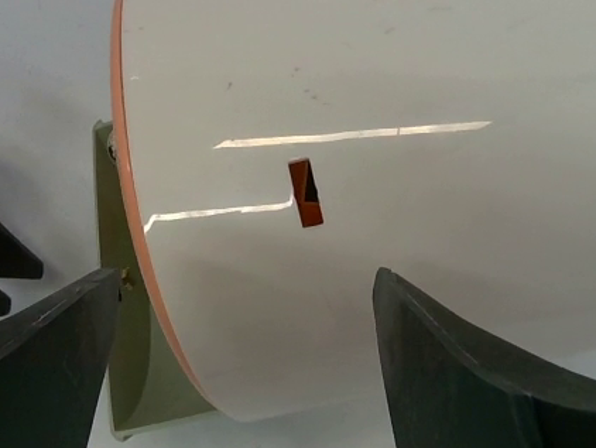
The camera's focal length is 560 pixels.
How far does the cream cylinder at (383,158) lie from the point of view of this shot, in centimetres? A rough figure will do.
Approximately 19 cm
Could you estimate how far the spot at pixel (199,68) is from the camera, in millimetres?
Approximately 189 mm
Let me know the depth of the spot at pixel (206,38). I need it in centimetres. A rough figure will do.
Approximately 19 cm
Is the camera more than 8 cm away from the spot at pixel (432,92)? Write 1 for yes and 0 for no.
1
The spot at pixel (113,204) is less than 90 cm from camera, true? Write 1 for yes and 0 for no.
1
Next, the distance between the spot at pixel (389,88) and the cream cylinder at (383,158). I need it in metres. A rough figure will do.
Approximately 0.02 m
